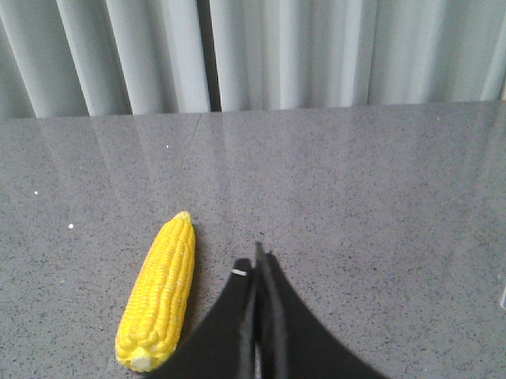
To point straight at the corn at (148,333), the robot's hand shifts in its camera picture down.
With respect to the gripper tips, the lateral displacement of the corn is 79 mm left.
The corn lies ahead of the gripper tips, along the gripper axis, by 131 mm.
